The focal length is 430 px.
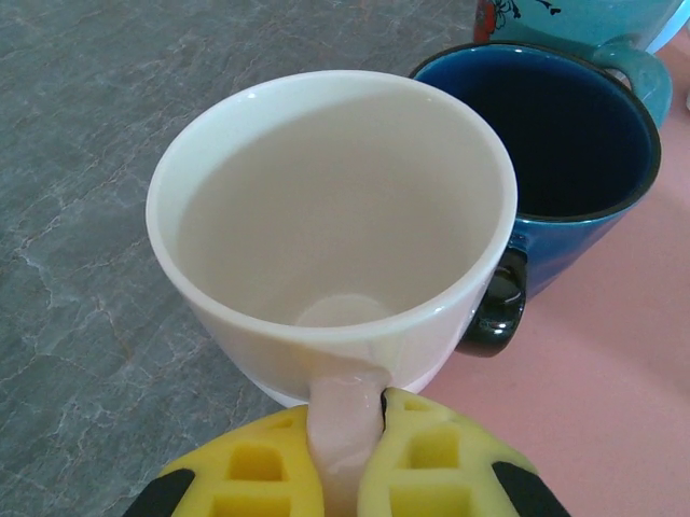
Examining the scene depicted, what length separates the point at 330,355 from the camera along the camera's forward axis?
0.07 meters

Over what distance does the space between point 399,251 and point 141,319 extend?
134 mm

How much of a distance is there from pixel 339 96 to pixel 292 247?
50 mm

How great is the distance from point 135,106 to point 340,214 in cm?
21.1

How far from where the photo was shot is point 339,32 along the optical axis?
320 millimetres

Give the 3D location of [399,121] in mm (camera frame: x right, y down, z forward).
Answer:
(16, -38, 117)

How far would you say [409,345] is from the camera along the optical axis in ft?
0.26

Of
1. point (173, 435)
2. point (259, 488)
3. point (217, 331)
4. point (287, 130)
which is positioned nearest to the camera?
point (259, 488)

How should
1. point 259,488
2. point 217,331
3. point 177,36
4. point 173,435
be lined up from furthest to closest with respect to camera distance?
1. point 177,36
2. point 173,435
3. point 217,331
4. point 259,488

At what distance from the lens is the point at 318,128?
123mm

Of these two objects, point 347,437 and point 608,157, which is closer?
point 347,437

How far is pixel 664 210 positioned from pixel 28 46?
17.19 inches

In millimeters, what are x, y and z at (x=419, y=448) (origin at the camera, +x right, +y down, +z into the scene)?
(14, 32, 71)

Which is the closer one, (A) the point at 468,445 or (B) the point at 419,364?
(A) the point at 468,445

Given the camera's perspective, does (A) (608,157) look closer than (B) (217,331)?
No

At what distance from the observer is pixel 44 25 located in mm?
324

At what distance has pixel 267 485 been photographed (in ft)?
0.20

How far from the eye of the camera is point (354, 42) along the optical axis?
0.31 metres

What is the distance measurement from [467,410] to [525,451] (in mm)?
27

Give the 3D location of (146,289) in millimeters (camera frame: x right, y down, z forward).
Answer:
(-96, 15, 210)

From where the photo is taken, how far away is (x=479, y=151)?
0.330ft

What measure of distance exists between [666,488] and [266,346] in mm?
182

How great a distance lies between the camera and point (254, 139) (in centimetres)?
11.8
